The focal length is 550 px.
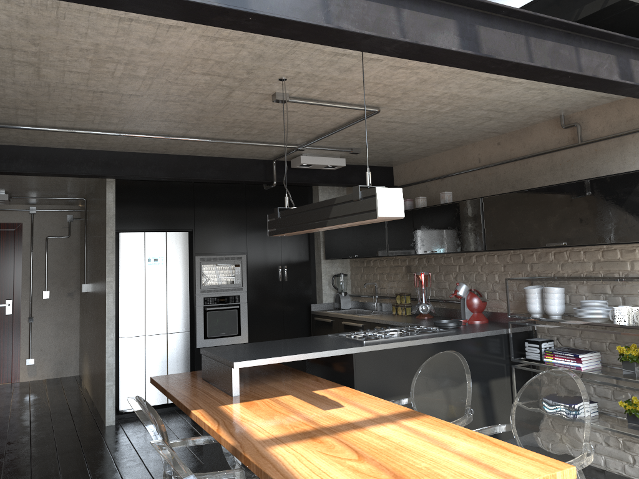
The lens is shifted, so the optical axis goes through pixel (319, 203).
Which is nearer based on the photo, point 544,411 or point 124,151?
point 544,411

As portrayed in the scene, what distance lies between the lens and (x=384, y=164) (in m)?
5.83

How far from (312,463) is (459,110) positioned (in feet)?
8.43

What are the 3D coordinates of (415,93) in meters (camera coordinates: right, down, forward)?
(0.59, -0.67, 3.38)

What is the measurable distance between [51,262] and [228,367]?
586cm

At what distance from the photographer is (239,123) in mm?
3904

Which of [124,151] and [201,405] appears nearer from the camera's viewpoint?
[201,405]

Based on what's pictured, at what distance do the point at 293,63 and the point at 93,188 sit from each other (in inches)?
185

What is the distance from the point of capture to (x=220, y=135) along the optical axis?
14.0 ft

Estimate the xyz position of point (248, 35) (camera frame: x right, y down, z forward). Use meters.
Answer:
(-0.32, -0.74, 2.43)

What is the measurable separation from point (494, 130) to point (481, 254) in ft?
3.59

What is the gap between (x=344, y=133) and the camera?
171 inches

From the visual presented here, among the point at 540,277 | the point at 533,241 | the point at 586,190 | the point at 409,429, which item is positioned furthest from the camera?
the point at 540,277

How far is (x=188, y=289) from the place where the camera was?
5.95 m

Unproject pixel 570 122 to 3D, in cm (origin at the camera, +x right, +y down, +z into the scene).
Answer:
(183, -59, 402)

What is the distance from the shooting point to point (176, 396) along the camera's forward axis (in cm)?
319

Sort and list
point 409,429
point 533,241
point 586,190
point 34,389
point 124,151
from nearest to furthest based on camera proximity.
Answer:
point 409,429
point 586,190
point 533,241
point 124,151
point 34,389

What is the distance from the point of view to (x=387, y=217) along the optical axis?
2081 millimetres

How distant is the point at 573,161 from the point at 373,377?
211 centimetres

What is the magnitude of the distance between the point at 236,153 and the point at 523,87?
2.55m

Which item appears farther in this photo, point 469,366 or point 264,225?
point 264,225

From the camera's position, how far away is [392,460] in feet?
6.67

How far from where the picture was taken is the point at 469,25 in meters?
2.26
